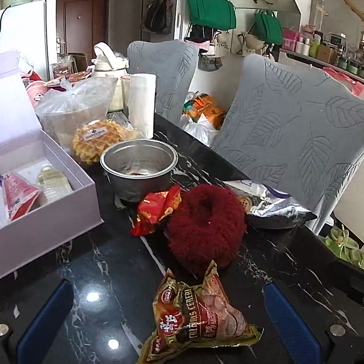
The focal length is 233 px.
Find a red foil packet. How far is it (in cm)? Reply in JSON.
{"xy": [156, 208], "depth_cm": 23.4}
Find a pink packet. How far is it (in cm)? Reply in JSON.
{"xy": [18, 197], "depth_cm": 27.0}
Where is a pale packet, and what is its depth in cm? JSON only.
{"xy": [54, 180], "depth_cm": 29.8}
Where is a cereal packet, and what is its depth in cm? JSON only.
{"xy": [198, 322], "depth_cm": 14.3}
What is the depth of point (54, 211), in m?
0.215
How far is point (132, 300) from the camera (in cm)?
20.1
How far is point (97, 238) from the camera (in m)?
0.254
